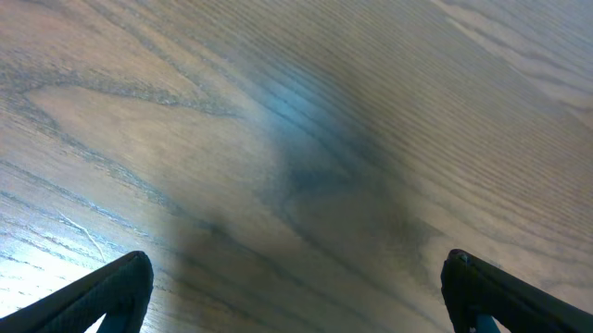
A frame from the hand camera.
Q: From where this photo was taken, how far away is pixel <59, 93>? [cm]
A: 14.9 centimetres
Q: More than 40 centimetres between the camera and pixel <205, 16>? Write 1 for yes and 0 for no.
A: 0
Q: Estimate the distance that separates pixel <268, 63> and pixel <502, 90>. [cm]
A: 21.4 centimetres
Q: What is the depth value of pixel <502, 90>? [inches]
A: 10.4 inches
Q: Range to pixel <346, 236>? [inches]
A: 7.2 inches
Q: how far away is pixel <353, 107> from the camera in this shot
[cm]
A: 20.6 centimetres
